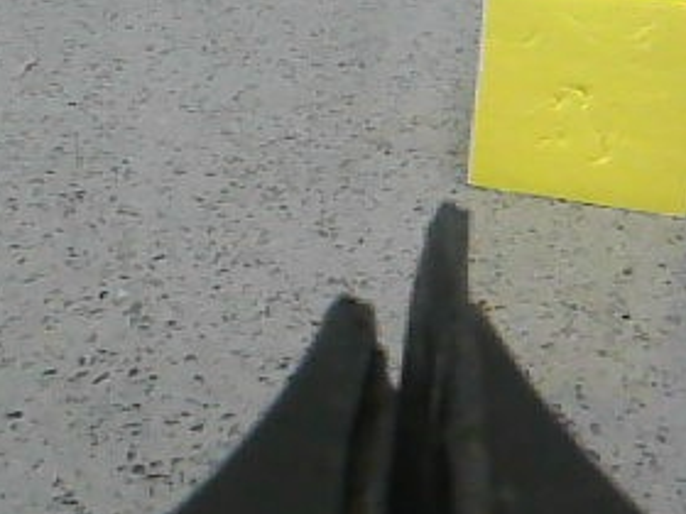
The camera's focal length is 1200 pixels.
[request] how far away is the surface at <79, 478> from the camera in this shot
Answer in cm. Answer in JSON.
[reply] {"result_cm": 22.9}
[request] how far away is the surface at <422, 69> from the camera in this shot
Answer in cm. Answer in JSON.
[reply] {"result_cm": 40.1}
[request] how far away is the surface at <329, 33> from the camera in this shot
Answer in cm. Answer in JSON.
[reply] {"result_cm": 42.7}
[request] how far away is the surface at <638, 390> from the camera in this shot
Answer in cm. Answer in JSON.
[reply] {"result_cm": 25.4}
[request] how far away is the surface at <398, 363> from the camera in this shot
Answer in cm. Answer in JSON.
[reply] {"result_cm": 27.1}
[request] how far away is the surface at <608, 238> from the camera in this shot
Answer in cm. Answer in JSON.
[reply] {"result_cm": 30.8}
